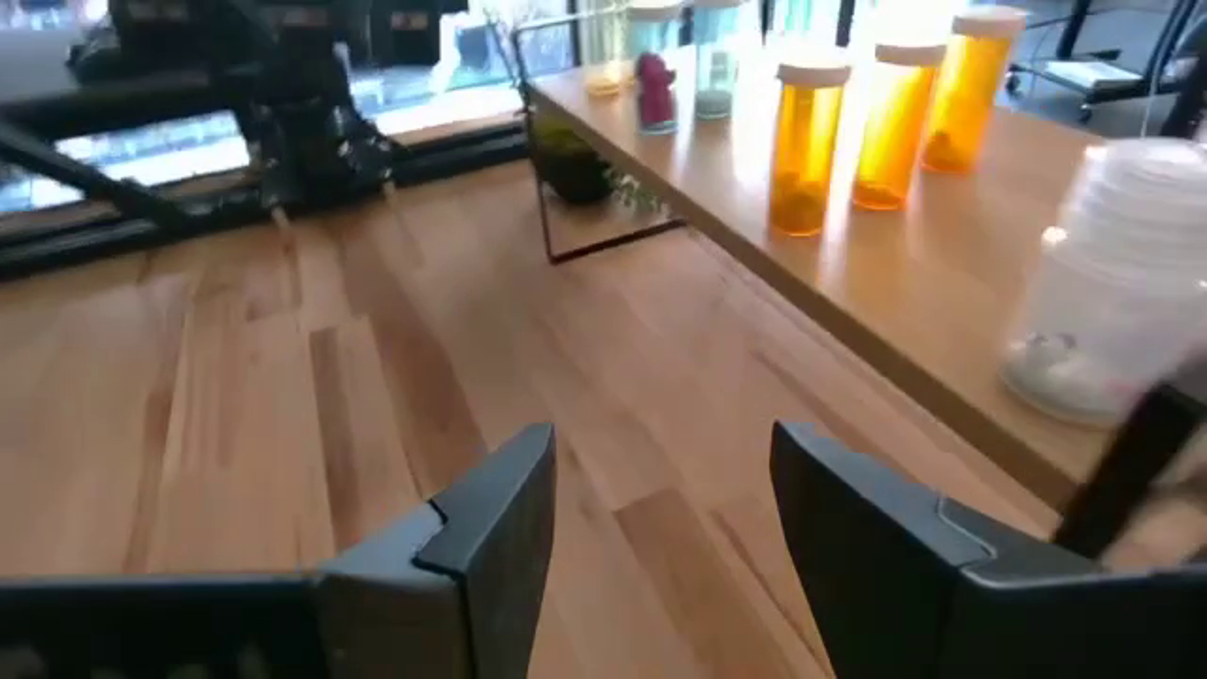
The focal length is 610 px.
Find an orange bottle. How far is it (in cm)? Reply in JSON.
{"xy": [908, 63], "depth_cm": 20.7}
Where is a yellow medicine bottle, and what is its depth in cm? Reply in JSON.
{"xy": [811, 76], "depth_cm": 19.4}
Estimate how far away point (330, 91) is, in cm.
58.2
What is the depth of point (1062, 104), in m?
2.782
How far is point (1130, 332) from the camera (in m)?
0.133
